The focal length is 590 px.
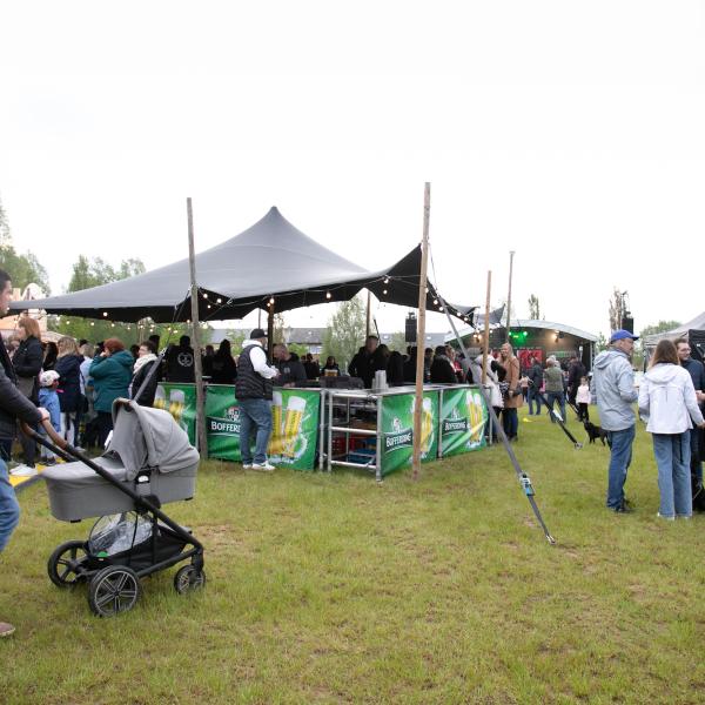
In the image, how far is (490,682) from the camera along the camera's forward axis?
283 cm

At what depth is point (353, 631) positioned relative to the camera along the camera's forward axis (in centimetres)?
335

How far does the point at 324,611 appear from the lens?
3578 mm

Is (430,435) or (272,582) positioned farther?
(430,435)

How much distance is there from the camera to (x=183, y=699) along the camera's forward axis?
105 inches

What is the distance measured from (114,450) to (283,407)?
13.5 ft

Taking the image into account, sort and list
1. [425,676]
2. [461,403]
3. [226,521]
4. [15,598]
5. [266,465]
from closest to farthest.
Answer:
[425,676] → [15,598] → [226,521] → [266,465] → [461,403]

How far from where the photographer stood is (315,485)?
22.4 feet

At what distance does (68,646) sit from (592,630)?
2894 mm

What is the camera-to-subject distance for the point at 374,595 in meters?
3.85

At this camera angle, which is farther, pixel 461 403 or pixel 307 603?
pixel 461 403

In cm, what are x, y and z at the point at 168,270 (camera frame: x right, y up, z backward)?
(-361, 160, -1159)

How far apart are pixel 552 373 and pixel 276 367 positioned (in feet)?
23.8

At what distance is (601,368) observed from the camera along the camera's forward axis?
6.05 meters

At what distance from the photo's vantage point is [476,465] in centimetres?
833

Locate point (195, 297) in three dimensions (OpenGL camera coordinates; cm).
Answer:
(-221, 77, -831)

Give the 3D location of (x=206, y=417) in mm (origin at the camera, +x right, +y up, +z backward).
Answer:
(-2079, -927, -8391)

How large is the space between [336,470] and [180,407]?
259cm

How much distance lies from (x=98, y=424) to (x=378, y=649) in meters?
6.90

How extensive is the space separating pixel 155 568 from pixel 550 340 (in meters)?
29.5

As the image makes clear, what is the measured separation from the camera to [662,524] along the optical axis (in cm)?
552

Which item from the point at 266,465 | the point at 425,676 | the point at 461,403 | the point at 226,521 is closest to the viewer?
the point at 425,676
